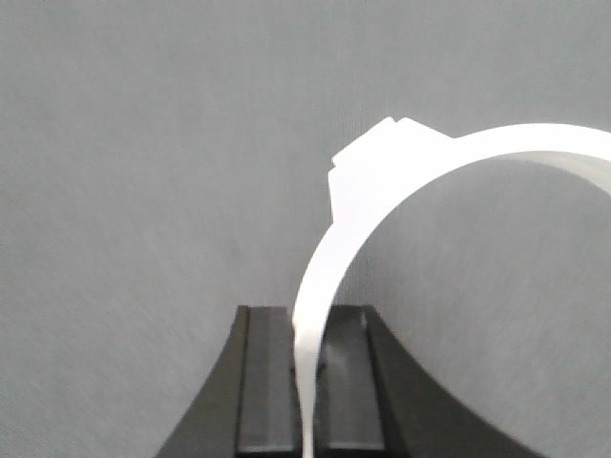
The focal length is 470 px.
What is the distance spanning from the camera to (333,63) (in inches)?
18.26

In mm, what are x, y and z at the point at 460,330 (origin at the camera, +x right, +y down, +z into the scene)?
(106, 80, 324)

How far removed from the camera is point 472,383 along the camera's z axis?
309 mm

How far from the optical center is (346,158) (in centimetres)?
18.4

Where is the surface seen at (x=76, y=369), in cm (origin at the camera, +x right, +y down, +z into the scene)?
(-15.9, 10.9, 33.3)

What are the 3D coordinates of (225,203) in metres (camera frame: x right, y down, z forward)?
(-0.066, -0.008, 0.395)

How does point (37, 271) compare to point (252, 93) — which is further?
point (252, 93)

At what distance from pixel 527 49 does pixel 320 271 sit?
0.449m

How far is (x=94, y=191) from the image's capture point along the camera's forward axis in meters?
0.406

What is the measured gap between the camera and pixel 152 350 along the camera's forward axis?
0.338m

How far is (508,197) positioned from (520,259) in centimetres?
4.9

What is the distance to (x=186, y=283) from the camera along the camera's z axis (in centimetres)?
36.2

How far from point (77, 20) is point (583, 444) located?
0.587m

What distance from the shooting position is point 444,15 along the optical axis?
0.487m

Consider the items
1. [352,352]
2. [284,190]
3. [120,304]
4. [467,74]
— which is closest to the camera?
[352,352]

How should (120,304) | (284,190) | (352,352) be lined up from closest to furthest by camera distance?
(352,352), (120,304), (284,190)

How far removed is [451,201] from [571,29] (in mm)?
256

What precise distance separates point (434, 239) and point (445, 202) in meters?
0.032

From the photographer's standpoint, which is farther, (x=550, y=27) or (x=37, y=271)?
(x=550, y=27)

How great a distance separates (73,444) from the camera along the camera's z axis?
0.311 meters

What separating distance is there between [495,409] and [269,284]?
172 millimetres

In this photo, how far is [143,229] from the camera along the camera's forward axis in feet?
1.265

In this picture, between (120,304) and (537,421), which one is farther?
(120,304)
